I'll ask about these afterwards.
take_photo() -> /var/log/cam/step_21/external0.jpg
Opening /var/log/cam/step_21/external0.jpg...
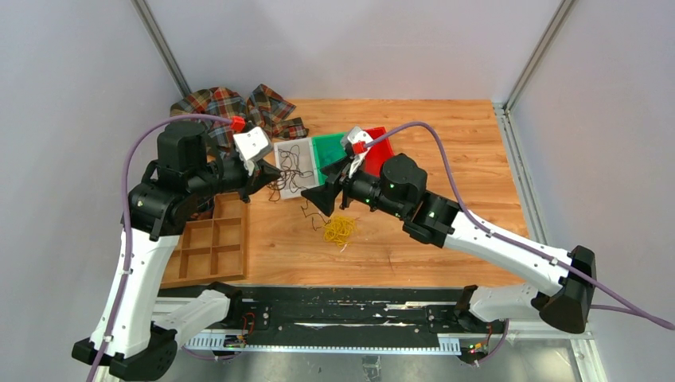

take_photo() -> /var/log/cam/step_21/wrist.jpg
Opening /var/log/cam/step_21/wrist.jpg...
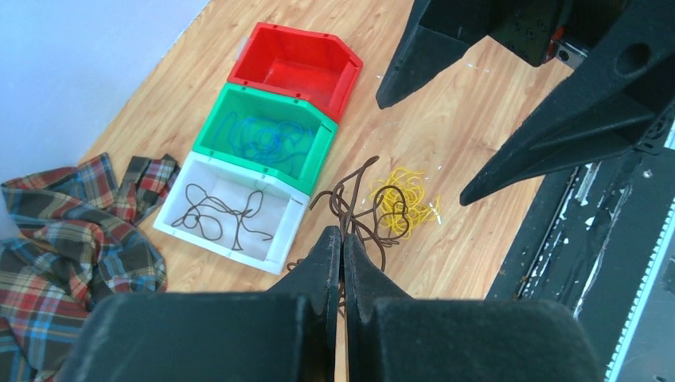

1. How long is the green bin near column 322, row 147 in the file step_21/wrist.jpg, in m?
0.184 metres
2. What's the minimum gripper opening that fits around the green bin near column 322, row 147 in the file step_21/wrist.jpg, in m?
0.119 metres
